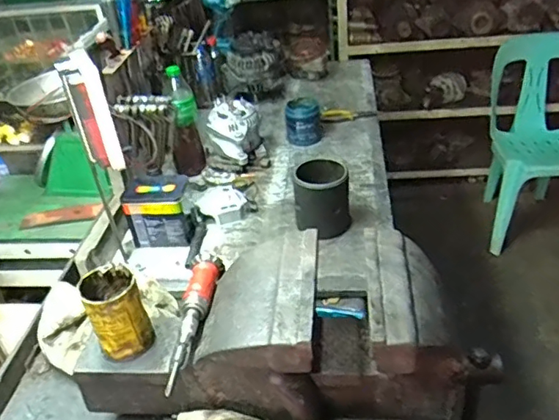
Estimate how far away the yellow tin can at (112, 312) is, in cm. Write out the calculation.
Endpoints: (100, 266), (133, 358)
Physical size ≈ 13.4 cm
Size in pixels = √((133 - 100)² + (358 - 266)²) = 98 px
Focal length ≈ 530 px
Depth = focal length × physical size / size in pixels = 530 × 13.4 / 98 = 72.5 cm
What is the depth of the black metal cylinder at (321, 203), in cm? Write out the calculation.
Endpoints: (321, 158), (321, 239)
Physical size ≈ 16.6 cm
Size in pixels = 239 - 158 = 81 px
Depth = focal length × physical size / size in pixels = 530 × 16.6 / 81 = 108.6 cm
